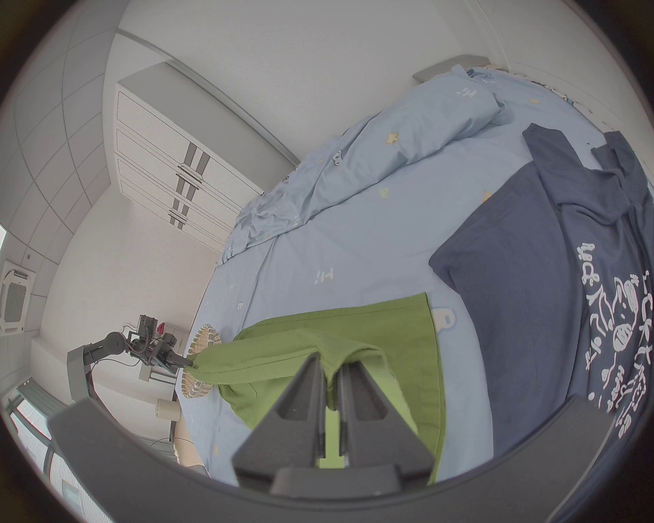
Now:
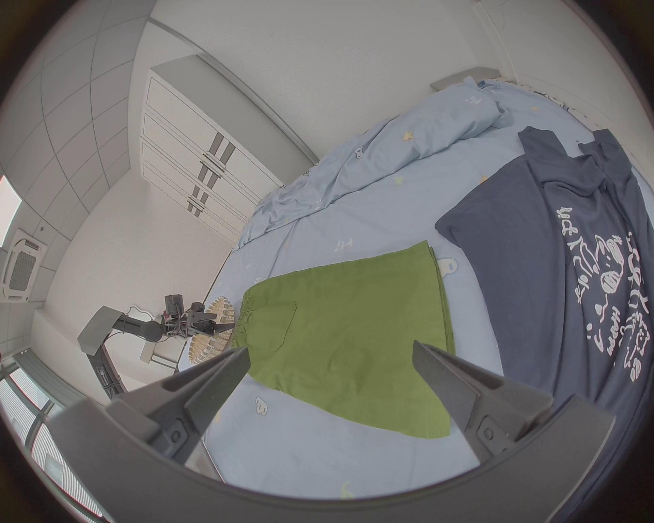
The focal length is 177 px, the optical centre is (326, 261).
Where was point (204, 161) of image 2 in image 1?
[180, 174]
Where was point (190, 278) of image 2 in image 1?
[180, 291]
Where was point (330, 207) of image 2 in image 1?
[309, 224]
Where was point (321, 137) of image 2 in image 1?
[301, 138]
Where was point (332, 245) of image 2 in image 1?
[312, 274]
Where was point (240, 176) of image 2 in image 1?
[218, 186]
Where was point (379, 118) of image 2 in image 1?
[360, 114]
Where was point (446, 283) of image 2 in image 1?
[441, 341]
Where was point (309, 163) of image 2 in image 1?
[289, 166]
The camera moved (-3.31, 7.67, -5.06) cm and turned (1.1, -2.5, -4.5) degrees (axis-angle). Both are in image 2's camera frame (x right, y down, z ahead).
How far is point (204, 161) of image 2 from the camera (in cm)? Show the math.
Match in image 1: (180, 174)
Lens distortion: too large to triangulate
Estimated depth ~ 122.5 cm
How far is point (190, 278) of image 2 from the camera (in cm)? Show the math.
Match in image 1: (180, 291)
Lens distortion: too large to triangulate
Estimated depth ~ 243.1 cm
